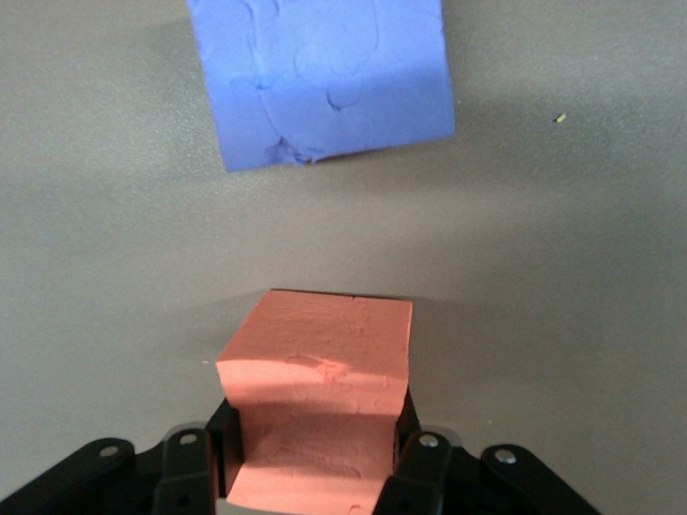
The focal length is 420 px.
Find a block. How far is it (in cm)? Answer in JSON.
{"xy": [313, 79], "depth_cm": 10.4}
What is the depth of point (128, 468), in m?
0.10
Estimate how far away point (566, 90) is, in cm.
15.4
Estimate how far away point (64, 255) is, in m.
0.18
